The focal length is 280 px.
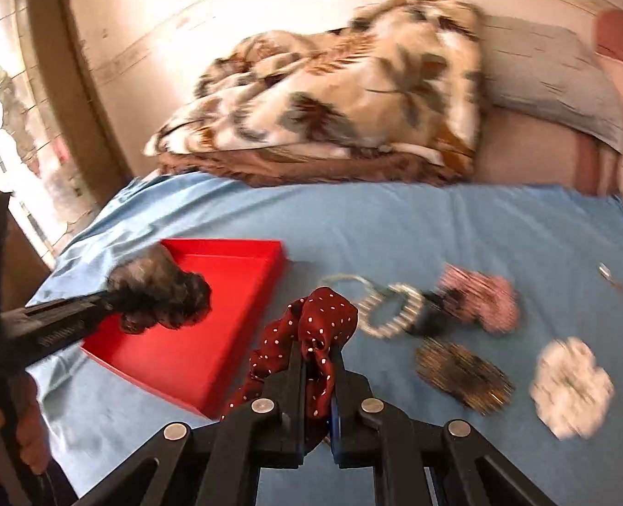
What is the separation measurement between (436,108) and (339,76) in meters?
0.179

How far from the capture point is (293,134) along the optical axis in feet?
1.610

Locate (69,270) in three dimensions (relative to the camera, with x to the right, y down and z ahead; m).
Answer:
(-0.590, 0.027, 0.502)

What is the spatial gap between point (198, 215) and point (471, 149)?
1.782ft

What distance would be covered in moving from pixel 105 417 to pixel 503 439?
0.418 metres

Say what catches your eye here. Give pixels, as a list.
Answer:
- red dotted scrunchie (316, 322)
- white scrunchie (572, 388)

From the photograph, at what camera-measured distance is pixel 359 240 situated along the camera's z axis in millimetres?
392

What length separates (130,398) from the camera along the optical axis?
0.248 m

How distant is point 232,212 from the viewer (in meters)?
0.511

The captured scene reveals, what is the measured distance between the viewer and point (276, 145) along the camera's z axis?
526 millimetres

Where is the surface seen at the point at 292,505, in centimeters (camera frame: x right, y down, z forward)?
(-1.5, 19.6, 15.4)

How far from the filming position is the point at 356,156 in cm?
50.2

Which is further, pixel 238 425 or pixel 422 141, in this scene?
pixel 422 141

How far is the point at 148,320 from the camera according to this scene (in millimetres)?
193

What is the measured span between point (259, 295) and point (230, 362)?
3.31 inches

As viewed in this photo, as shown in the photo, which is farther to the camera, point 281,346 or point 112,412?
point 112,412

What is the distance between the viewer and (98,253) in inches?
19.11

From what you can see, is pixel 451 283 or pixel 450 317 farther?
pixel 451 283
